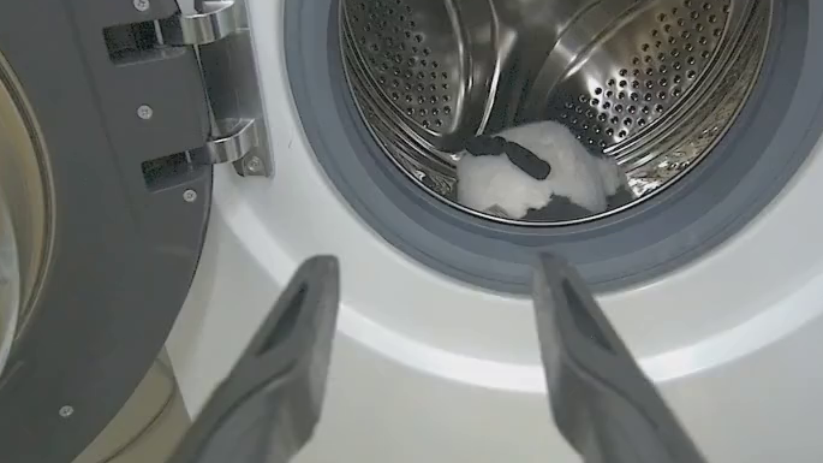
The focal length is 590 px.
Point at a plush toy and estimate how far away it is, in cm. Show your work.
Location: (529, 172)
Edge pixels: (457, 171), (621, 171)
Apparent size = 621 - 457 = 164 px
Actual size ~ 15.2 cm
Depth = focal length * actual size / apparent size = 590 * 15.2 / 164 = 54.7 cm
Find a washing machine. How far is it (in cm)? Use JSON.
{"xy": [118, 55], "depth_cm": 31.4}
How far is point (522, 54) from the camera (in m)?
0.556
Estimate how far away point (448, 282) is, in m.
0.448
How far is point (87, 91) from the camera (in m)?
0.301
